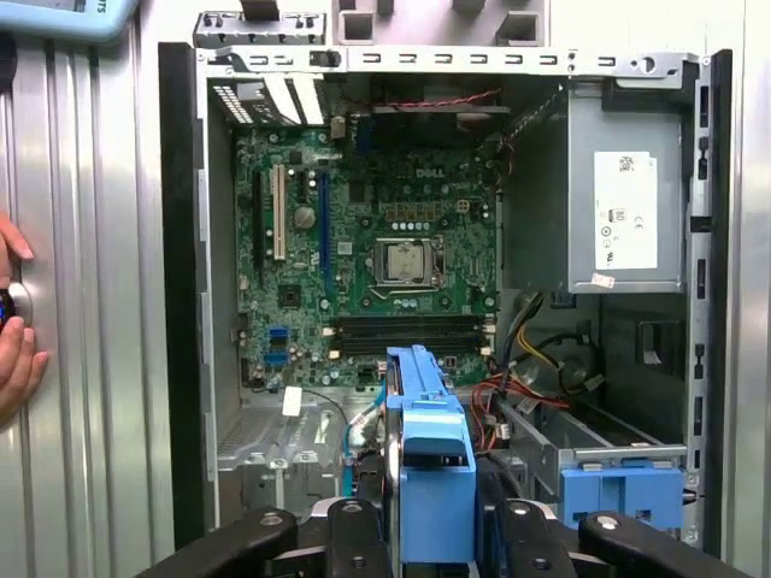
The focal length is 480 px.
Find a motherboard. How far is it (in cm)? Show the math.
Location: (365, 243)
Edge pixels: (365, 124), (368, 388)
Apparent span = sqrt((368 - 365)^2 + (388 - 124)^2) = 264 px
True span ≈ 24.4 cm
Depth = focal length * true span / apparent span = 480 * 24.4 / 264 = 44.4 cm
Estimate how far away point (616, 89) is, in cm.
30.0
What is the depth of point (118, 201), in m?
0.45
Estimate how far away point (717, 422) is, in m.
0.31
